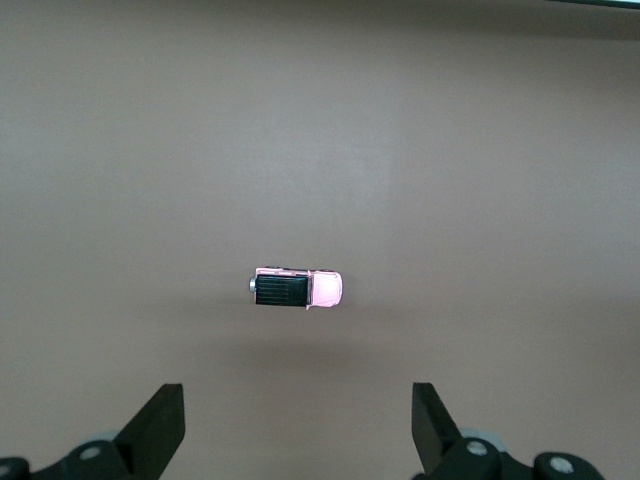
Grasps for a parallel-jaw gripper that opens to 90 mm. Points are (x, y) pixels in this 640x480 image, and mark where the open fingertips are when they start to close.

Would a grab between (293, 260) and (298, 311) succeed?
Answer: Yes

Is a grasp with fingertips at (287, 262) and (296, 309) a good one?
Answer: Yes

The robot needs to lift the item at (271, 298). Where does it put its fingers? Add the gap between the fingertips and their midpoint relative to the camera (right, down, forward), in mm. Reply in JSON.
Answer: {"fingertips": [[295, 310], [297, 263]], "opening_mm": 69, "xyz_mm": [-39, 63, 572]}

